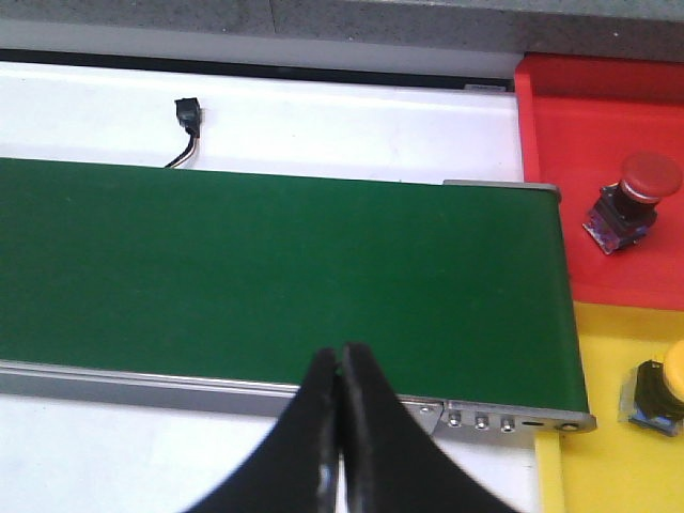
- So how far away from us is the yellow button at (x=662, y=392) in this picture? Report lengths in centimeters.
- Approx. 30.3 cm.
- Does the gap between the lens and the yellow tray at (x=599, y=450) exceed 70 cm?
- No.
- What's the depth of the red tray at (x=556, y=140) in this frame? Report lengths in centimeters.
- Approx. 47.0 cm.
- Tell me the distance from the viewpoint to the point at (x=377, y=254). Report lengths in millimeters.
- Approx. 334 mm.
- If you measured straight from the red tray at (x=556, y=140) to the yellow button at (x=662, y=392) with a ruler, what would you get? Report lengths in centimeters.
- Approx. 24.3 cm.
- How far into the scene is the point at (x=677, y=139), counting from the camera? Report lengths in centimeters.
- Approx. 46.8 cm.
